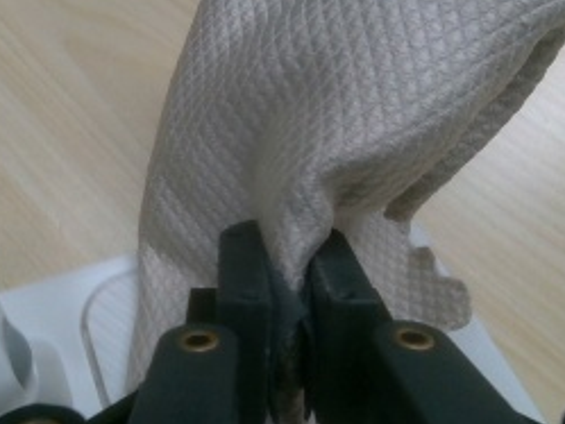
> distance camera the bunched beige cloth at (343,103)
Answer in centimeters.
About 8.4 centimeters from the camera.
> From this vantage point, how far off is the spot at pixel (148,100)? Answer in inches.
Its depth is about 7.1 inches.
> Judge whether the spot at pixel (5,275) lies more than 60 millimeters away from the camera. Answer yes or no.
yes
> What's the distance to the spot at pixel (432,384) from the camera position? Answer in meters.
0.061 meters from the camera.
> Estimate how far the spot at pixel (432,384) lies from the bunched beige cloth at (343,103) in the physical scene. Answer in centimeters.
About 4.6 centimeters apart.
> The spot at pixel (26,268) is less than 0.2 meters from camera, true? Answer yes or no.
yes
